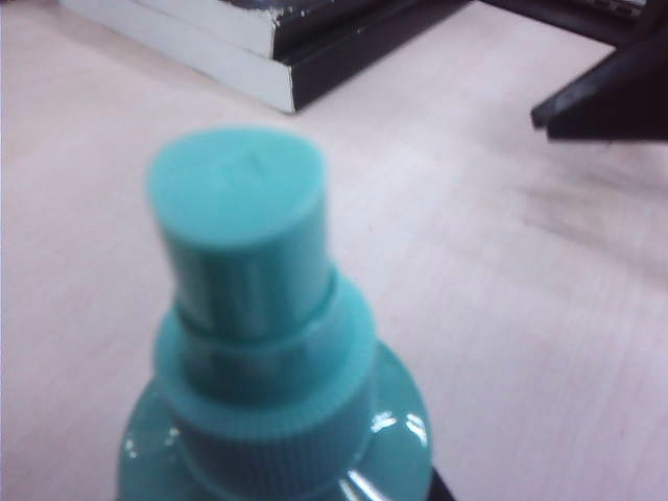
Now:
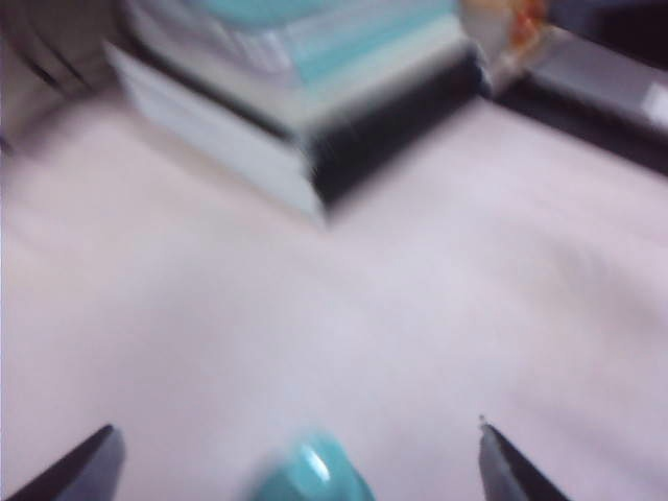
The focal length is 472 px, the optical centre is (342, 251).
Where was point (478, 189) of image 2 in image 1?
[483, 80]
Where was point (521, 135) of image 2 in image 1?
[524, 28]
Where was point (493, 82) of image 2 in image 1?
out of view
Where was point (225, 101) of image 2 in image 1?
out of view
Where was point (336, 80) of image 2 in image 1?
out of view
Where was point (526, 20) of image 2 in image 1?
out of view
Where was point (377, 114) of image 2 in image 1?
out of view
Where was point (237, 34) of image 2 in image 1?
out of view
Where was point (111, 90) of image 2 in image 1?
out of view
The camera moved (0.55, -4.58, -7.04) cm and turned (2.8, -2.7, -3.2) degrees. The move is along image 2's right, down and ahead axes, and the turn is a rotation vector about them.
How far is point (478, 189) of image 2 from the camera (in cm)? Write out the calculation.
Same point in image 1: (483, 80)
Lens distortion: small
Without the rotation = (483, 80) rotated by (-2.8, 2.7, 3.2) degrees = (514, 112)
Disparity in y = 112 − 189 = -77 px
Pixels from centre = 112 − 251 = -139 px
Depth = (focal length × move down − pixels from centre × move ahead) / disparity = (472 × (-4.58) − (-139) × (-7.04)) / (-77) = (-2161.76 − 978.56) / (-77) = -3140.32 / (-77) = 40.8 cm
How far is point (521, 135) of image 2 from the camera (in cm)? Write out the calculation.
Same point in image 1: (524, 28)
Lens distortion: small
Without the rotation = (524, 28) rotated by (-2.8, 2.7, 3.2) degrees = (557, 62)
Disparity in y = 62 − 135 = -73 px
Pixels from centre = 62 − 251 = -189 px
Depth = (focal length × move down − pixels from centre × move ahead) / disparity = (472 × (-4.58) − (-189) × (-7.04)) / (-73) = (-2161.76 − 1330.56) / (-73) = -3492.32 / (-73) = 47.8 cm
